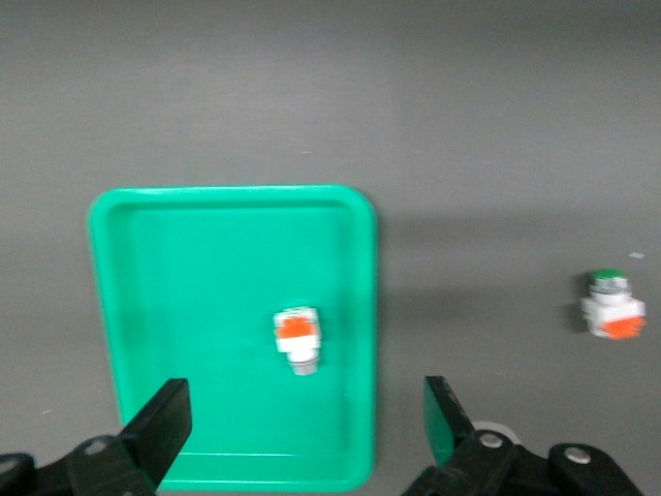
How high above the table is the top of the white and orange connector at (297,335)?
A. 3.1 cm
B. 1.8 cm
A. 3.1 cm
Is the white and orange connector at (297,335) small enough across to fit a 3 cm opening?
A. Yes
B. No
B. No
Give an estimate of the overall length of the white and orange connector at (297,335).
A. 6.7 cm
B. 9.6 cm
A. 6.7 cm
